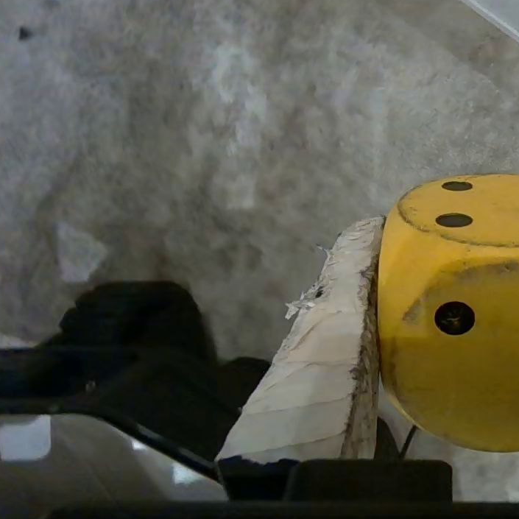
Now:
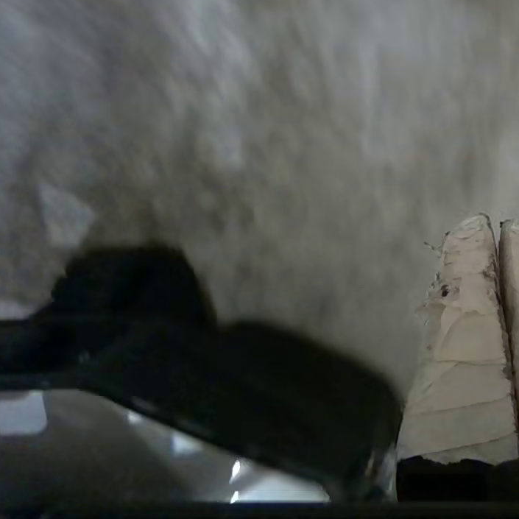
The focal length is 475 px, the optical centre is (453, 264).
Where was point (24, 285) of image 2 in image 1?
[32, 318]
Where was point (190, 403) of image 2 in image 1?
[193, 432]
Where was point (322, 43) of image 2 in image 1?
[335, 96]
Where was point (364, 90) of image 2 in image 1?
[372, 140]
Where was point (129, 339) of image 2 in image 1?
[137, 367]
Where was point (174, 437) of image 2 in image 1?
[175, 467]
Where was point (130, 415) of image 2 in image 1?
[134, 442]
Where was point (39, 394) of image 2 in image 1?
[47, 419]
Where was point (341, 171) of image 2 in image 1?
[348, 214]
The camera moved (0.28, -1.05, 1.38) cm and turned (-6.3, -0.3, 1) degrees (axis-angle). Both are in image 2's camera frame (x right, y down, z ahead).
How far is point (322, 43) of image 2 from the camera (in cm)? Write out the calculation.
Match in image 1: (335, 96)
Lens distortion: small
With the camera's turn undone = (335, 96) rotated by (6.3, 0.3, -1) degrees = (329, 37)
Parallax in x = 329 − 322 = 7 px, too small to triangulate
Depth ≈ 40.5 cm
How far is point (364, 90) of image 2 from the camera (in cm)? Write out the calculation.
Match in image 1: (372, 140)
Lens distortion: small
With the camera's turn undone = (372, 140) rotated by (6.3, 0.3, -1) degrees = (369, 84)
Parallax in y = 84 − 90 = -6 px, too small to triangulate
Depth ≈ 41.9 cm
